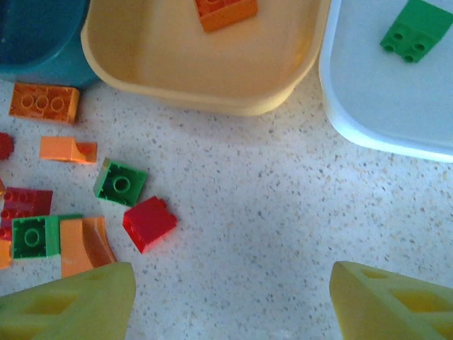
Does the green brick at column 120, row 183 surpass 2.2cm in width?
Yes

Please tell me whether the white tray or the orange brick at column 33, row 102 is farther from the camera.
The orange brick

